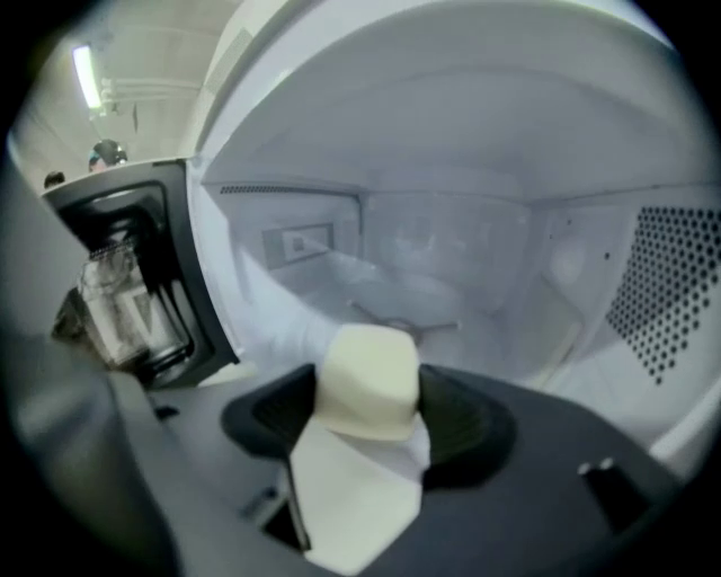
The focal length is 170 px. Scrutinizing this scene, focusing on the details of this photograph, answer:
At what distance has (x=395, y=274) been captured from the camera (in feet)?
1.064

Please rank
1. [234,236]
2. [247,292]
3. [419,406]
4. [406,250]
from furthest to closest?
[406,250] → [247,292] → [234,236] → [419,406]

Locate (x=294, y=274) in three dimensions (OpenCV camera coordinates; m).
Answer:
(-0.103, -0.017, 0.245)

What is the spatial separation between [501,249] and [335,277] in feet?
0.897

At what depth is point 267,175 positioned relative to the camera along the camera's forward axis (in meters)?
0.146

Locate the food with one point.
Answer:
(366, 371)

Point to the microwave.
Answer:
(483, 243)

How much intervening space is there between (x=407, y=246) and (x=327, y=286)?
159 mm

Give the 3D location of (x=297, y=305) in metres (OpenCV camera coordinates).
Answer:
(-0.092, 0.029, 0.230)

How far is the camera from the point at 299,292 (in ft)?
0.808

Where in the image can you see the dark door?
(148, 271)

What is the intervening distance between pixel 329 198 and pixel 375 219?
97 millimetres

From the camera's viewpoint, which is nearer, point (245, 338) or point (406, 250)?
point (245, 338)

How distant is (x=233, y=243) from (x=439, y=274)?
29.6 cm

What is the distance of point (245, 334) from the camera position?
17.8 centimetres

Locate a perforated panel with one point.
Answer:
(676, 294)

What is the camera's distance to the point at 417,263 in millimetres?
296

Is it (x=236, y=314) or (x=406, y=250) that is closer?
(x=236, y=314)

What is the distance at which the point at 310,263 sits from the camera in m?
0.270

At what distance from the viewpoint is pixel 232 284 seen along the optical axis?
15.6cm

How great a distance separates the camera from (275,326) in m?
0.192
